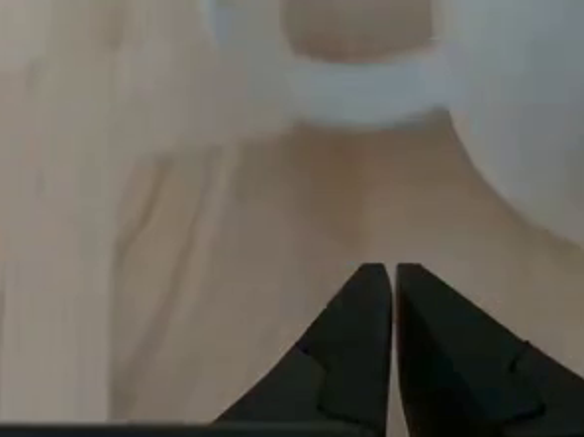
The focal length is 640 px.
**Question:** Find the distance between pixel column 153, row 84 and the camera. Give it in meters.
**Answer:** I'd say 0.171 meters.

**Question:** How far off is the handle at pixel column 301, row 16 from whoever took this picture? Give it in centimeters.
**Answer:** Somewhere near 16.6 centimeters.

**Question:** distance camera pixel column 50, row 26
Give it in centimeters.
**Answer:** About 18.7 centimeters from the camera.

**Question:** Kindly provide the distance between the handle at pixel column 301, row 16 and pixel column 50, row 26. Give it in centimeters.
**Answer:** Roughly 7.5 centimeters.

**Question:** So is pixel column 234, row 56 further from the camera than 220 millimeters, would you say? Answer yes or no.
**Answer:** no

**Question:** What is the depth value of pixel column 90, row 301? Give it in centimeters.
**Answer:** About 15.7 centimeters.

